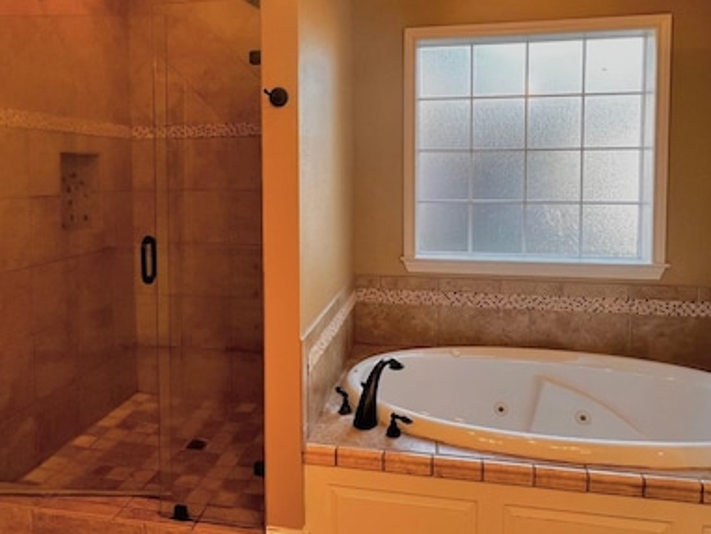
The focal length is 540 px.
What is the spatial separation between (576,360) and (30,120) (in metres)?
2.64

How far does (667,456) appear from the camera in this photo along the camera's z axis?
1797 millimetres

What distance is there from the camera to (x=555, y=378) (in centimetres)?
253

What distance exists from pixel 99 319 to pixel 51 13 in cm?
150

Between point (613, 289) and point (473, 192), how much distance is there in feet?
2.56

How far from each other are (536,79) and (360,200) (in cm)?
105

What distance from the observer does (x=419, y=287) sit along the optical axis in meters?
2.77

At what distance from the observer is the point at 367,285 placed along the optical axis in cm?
280

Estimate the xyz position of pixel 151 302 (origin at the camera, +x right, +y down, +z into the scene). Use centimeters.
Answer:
(-95, 15, 250)

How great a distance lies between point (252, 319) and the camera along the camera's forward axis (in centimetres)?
258

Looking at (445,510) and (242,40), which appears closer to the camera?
(445,510)

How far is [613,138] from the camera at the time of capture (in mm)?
2617

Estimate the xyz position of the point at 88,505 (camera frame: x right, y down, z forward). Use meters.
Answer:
(-0.99, 0.87, 2.08)

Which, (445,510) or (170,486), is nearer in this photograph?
(445,510)

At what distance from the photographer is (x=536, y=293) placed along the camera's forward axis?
2.69m

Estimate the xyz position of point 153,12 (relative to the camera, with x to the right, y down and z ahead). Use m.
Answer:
(-1.09, -1.38, 2.70)

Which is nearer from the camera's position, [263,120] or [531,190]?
[263,120]

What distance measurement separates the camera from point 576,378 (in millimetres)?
2523

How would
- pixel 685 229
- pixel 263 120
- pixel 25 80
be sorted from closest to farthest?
pixel 263 120
pixel 25 80
pixel 685 229

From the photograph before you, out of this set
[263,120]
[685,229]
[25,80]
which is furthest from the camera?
[685,229]

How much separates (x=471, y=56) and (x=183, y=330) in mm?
1944

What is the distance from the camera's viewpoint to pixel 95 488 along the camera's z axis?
226 cm

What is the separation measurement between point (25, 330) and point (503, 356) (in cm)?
213
